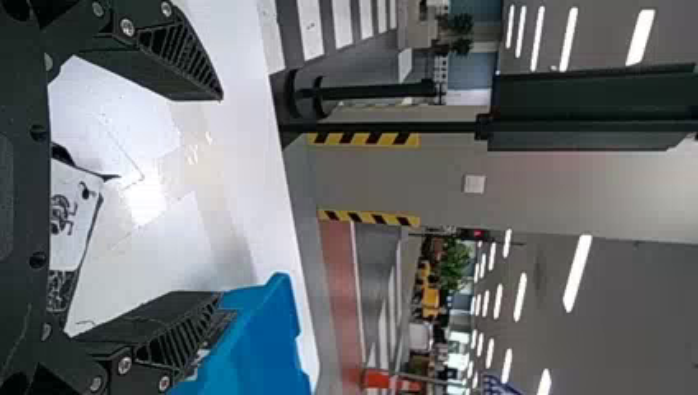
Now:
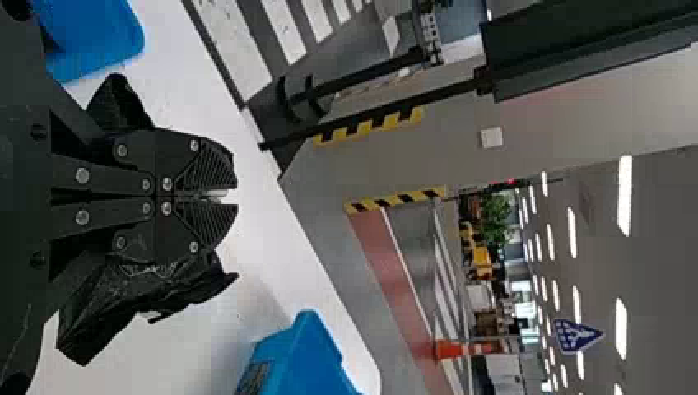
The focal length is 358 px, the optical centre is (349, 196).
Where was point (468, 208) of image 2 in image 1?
[430, 248]
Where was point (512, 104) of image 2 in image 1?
[502, 156]
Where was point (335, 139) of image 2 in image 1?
[327, 143]
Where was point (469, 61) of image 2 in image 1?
[473, 107]
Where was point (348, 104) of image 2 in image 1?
[350, 113]
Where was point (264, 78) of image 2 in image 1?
[278, 64]
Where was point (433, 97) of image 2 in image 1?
[434, 128]
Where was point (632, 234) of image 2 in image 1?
[574, 312]
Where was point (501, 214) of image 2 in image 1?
[459, 263]
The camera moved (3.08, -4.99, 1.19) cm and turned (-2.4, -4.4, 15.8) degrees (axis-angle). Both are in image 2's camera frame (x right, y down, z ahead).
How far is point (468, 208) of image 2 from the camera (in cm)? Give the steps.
Same point in image 1: (430, 248)
Lens distortion: small
With the camera's turn undone = (430, 248) rotated by (2.4, 4.4, -15.8) degrees = (468, 206)
Disparity in y = 206 - 208 = -2 px, too small to triangulate
Depth by eye ≈ 820.7 cm
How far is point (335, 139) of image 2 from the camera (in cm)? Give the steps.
Same point in image 1: (327, 143)
Lens distortion: small
With the camera's turn undone = (327, 143) rotated by (2.4, 4.4, -15.8) degrees = (338, 132)
Disparity in y = 132 - 139 = -7 px, too small to triangulate
Depth by eye ≈ 255.3 cm
